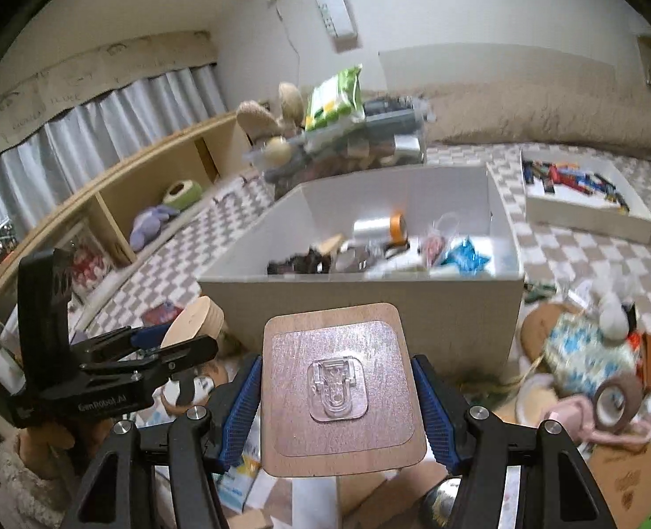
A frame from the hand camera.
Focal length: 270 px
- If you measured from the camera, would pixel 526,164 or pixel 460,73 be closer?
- Pixel 526,164.
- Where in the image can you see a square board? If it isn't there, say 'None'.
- 342,389
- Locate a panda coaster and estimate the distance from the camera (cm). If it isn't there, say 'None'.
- None
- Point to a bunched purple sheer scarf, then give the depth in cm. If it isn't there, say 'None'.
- None
